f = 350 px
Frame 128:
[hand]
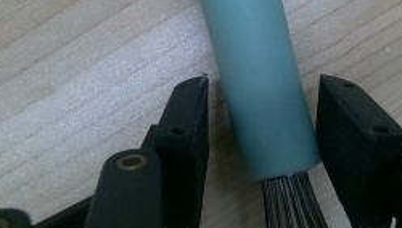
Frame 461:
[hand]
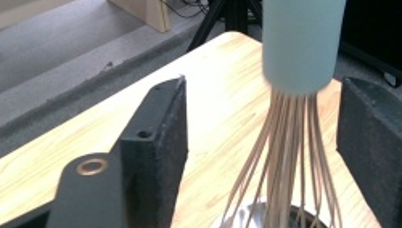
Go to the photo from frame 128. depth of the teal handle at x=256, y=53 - 9.2cm
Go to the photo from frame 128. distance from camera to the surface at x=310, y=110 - 11.3cm
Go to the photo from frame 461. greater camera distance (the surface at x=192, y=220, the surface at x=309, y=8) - the surface at x=192, y=220
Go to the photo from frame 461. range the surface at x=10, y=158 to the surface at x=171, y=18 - 142.5cm
